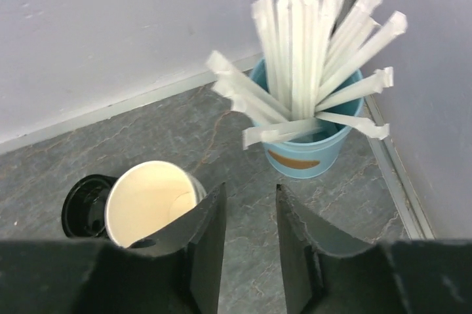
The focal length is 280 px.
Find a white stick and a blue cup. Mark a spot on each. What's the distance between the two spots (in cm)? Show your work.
White stick: at (393, 29), depth ≈ 20.3 cm
Blue cup: at (301, 159), depth ≈ 28.6 cm
Difference in the image plane ≈ 10.9 cm
Depth difference = 28.6 - 20.3 = 8.3 cm
Straight-line distance = √(difference in the image plane² + depth difference²) = √(10.9² + 8.3²) = 13.7 cm
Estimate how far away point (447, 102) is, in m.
0.270
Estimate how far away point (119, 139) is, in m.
0.446
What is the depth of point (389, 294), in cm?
3.4
